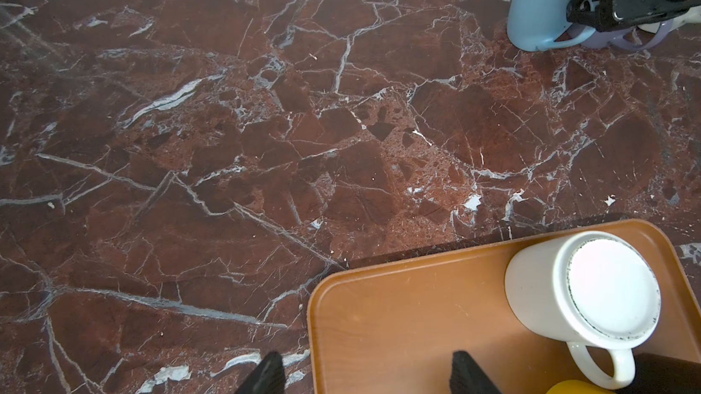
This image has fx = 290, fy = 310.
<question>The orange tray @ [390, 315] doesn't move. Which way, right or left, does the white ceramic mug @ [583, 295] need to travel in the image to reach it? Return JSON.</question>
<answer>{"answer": "left"}</answer>
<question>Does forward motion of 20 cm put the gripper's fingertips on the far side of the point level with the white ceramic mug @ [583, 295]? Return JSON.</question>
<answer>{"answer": true}</answer>
